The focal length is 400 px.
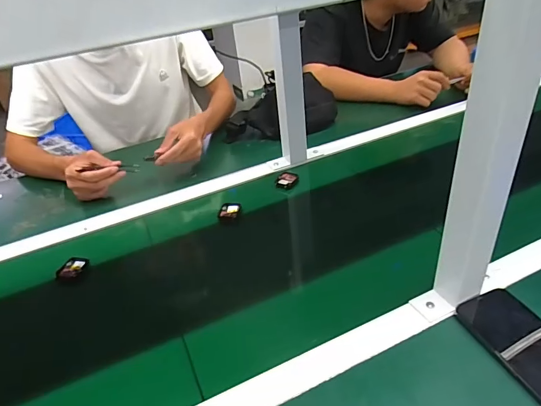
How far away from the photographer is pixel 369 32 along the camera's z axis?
1.141 m

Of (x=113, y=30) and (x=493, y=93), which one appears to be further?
(x=493, y=93)

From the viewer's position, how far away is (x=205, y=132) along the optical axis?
2.827ft

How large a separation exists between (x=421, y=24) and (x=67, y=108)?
38.88 inches

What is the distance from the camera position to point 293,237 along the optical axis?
3.038 ft

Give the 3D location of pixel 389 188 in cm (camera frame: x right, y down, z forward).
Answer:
(21.6, -2.6, 72.6)

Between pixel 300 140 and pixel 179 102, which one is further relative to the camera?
pixel 179 102

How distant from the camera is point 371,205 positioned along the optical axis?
0.759 metres

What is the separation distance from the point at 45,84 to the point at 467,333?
940mm

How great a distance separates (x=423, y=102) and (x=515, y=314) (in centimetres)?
61.3

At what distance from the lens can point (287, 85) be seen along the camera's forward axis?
72.2 centimetres

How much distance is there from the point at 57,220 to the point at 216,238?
15.61 inches

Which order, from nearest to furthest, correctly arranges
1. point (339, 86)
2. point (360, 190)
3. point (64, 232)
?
point (64, 232) → point (360, 190) → point (339, 86)

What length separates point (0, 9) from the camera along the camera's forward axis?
7.93 inches

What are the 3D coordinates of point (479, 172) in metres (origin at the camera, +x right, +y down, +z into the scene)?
(0.203, -0.029, 0.385)

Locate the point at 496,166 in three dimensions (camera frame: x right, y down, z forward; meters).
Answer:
(0.213, -0.034, 0.374)

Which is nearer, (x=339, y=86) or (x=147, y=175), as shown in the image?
(x=147, y=175)

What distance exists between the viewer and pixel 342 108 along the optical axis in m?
1.113

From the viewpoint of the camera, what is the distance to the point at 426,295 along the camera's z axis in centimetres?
50.3

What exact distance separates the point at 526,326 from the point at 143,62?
0.881 m

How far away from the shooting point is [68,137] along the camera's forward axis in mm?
1683

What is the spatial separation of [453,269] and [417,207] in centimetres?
23.0

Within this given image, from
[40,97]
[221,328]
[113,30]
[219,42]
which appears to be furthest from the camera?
[219,42]
